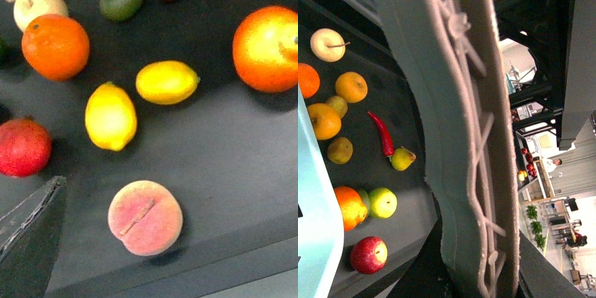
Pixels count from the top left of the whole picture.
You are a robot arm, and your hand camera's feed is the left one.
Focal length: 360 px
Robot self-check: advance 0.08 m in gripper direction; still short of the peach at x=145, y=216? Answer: yep
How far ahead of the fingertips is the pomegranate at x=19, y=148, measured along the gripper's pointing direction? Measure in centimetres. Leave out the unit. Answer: 29.3
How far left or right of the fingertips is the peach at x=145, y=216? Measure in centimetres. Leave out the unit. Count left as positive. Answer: +4.6
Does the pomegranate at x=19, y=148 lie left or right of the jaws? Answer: left
